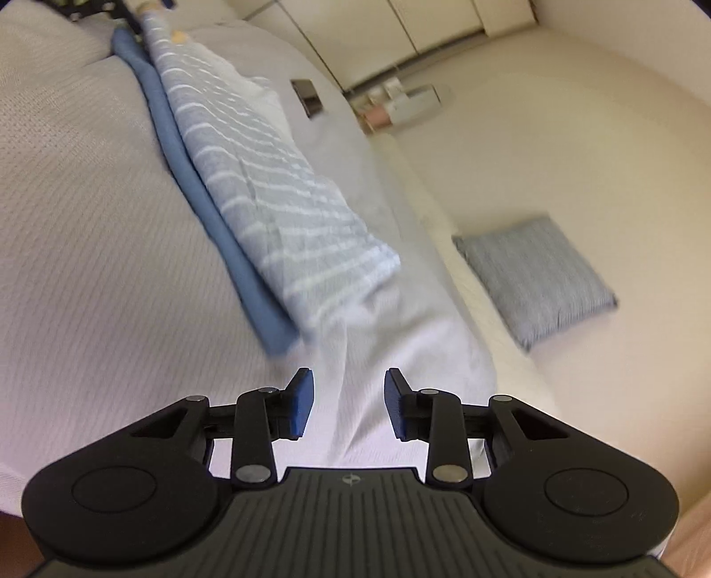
Along the viewing direction, how far away is the surface at x=438, y=211, in millimeters? Answer in JSON.
=> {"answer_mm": 1096}
Which has more distance from the camera: the surface at x=335, y=222 or the surface at x=552, y=196? Answer in JSON.
=> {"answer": "surface at x=552, y=196"}
dist the surface at x=484, y=371 to the surface at x=438, y=211, in millimeters? Answer in JSON.
=> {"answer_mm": 675}
Say the depth of the surface at x=208, y=277. (in millimeters) Answer in JSON.
=> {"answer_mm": 151}
How far off is the surface at x=251, y=414 from whoever took this picture, in millimeters? Answer in JSON.
=> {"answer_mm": 80}
Give me the depth of the surface at x=263, y=40. (in millimeters) Answer in JSON.
=> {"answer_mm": 505}
Depth of the surface at x=484, y=371 from the viewer, in millimeters? Answer in JSON.
=> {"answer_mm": 583}
Length of the straight line joining the surface at x=251, y=414 and the surface at x=335, y=222, in millimeters? Answer in JSON.
=> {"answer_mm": 260}
